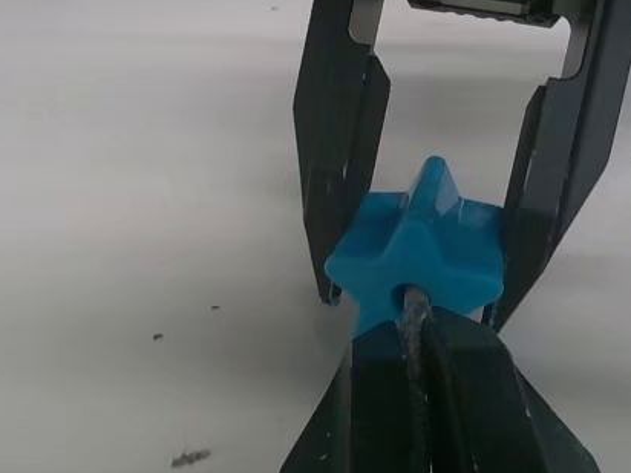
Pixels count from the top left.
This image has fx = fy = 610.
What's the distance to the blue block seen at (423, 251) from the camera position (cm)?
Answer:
10.8cm
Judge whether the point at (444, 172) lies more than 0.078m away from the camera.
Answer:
yes
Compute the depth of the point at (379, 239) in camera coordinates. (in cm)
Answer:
11.6cm
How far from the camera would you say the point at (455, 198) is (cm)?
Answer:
12.0cm
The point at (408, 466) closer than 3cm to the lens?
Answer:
no
